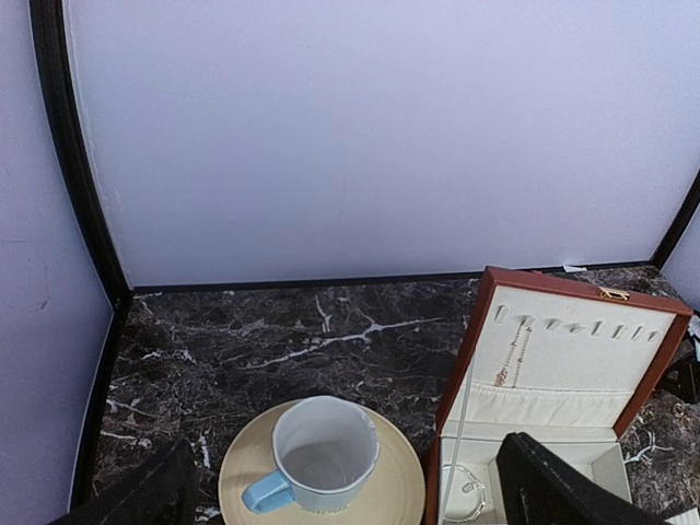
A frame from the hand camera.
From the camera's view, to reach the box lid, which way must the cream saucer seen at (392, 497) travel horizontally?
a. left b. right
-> b
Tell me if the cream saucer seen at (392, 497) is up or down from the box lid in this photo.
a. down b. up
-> a
